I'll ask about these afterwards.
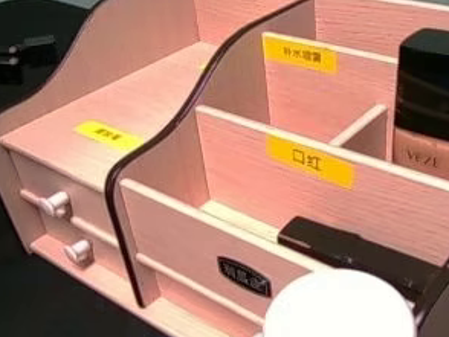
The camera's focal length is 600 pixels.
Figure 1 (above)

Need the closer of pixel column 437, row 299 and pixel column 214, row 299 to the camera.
Weighing pixel column 437, row 299 against pixel column 214, row 299 for camera distance, the nearer is pixel column 437, row 299.
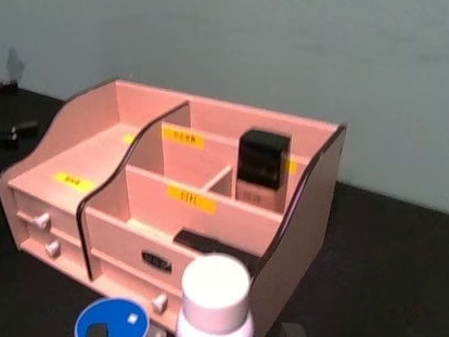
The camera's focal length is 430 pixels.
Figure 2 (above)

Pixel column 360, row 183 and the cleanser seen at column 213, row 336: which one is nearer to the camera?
Comparing how far pixel column 360, row 183 and the cleanser seen at column 213, row 336 are from the camera, the nearer is the cleanser seen at column 213, row 336.
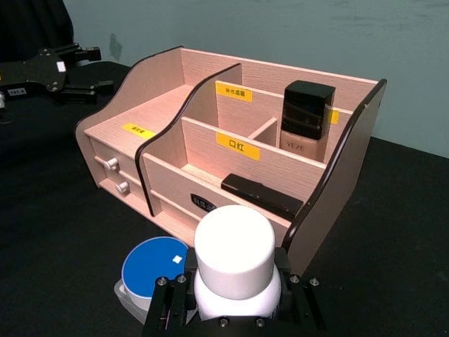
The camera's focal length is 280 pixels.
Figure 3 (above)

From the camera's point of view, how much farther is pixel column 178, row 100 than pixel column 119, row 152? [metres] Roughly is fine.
Behind pixel column 119, row 152, at a greater camera distance, sits pixel column 178, row 100, by 0.09 m.
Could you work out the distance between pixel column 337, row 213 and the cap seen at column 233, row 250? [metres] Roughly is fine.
Measured point to point, pixel column 337, row 213 and the cap seen at column 233, row 250 are 0.21 m apart.
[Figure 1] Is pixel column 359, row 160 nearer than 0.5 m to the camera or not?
yes
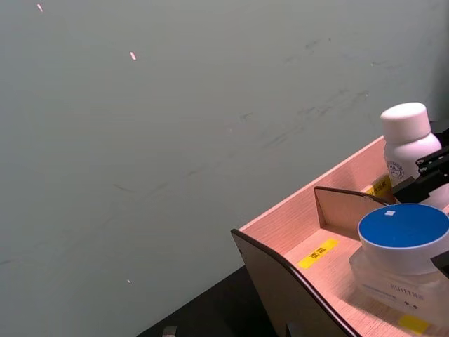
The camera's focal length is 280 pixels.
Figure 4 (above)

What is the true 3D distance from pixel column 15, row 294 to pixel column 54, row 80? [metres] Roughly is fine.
Measured point to point, pixel column 15, row 294 and pixel column 54, row 80 are 0.28 m apart.
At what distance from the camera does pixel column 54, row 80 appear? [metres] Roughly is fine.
Looking through the camera, pixel column 54, row 80 is about 0.33 m away.
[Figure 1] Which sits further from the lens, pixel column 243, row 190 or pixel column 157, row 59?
Looking at pixel column 157, row 59 and pixel column 243, row 190, the one further back is pixel column 157, row 59.
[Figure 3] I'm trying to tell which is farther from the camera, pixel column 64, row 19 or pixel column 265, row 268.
Of pixel column 64, row 19 and pixel column 265, row 268, the more distant from the viewpoint is pixel column 64, row 19.
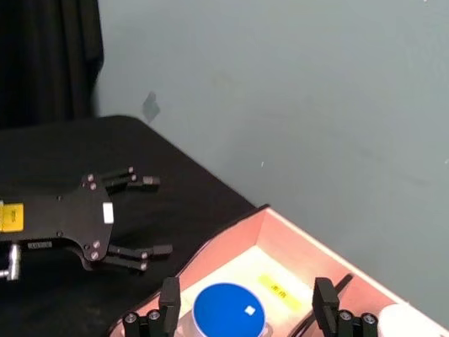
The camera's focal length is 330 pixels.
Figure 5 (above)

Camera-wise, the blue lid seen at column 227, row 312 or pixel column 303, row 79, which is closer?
Looking at the blue lid seen at column 227, row 312 and pixel column 303, row 79, what sits nearer the lens is the blue lid seen at column 227, row 312.
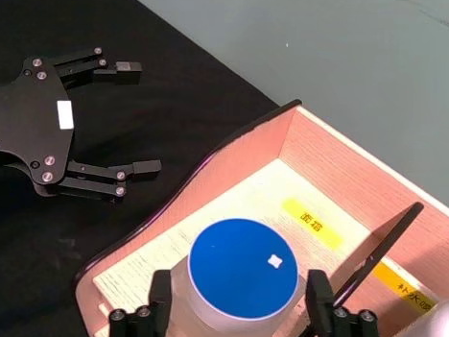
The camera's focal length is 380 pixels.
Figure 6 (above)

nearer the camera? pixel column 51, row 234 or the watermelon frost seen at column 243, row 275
For pixel column 51, row 234 versus the watermelon frost seen at column 243, row 275, closer to the camera is the watermelon frost seen at column 243, row 275.
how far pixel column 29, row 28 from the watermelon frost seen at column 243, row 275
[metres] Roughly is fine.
Pixel column 29, row 28 and the watermelon frost seen at column 243, row 275 sit about 0.54 m from each other.
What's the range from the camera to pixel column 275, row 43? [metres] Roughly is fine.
The image puts pixel column 275, row 43 at a depth of 0.48 m.
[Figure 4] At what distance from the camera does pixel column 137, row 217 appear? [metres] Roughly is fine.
Pixel column 137, row 217 sits 0.39 m from the camera.
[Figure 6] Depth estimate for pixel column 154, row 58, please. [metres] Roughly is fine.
Pixel column 154, row 58 sits 0.54 m from the camera.
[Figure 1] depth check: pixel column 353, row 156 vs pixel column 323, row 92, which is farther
Between pixel column 353, row 156 and pixel column 323, row 92, the one lying at greater depth is pixel column 323, row 92.
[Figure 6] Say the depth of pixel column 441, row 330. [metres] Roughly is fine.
Measured from the camera, pixel column 441, row 330 is 0.15 m away.
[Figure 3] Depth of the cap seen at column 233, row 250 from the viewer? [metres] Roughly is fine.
The image puts the cap seen at column 233, row 250 at a depth of 0.12 m.
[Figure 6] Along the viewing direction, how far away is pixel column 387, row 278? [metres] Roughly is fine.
Seen from the camera, pixel column 387, row 278 lies at a depth of 0.21 m.
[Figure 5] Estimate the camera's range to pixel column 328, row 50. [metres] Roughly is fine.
The estimated depth of pixel column 328, row 50 from the camera is 0.43 m.
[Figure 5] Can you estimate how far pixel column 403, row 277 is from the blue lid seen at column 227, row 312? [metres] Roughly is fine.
The blue lid seen at column 227, row 312 and pixel column 403, row 277 sit about 0.31 m from each other.
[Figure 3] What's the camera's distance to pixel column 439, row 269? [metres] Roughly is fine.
The z-distance from the camera to pixel column 439, row 269 is 0.26 m.
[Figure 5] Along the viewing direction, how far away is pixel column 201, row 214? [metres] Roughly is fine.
From where the picture was taken, pixel column 201, row 214 is about 0.55 m away.
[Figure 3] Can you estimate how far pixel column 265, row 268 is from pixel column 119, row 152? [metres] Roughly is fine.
The Euclidean distance from pixel column 119, row 152 to pixel column 265, row 268 measures 0.23 m.
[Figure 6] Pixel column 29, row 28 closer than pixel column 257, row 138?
no
